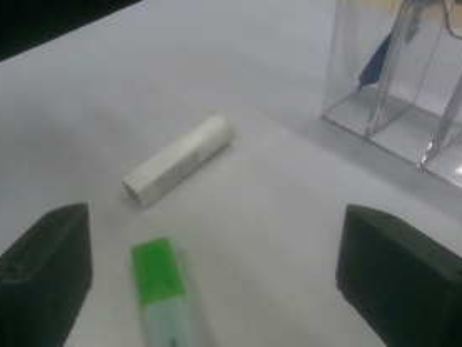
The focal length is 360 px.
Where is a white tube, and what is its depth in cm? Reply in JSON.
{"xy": [179, 159], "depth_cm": 25.0}
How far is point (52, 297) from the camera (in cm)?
7.4
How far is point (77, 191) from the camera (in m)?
0.27
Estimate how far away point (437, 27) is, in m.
0.18
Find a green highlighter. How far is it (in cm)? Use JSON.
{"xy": [170, 326], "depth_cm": 17.7}
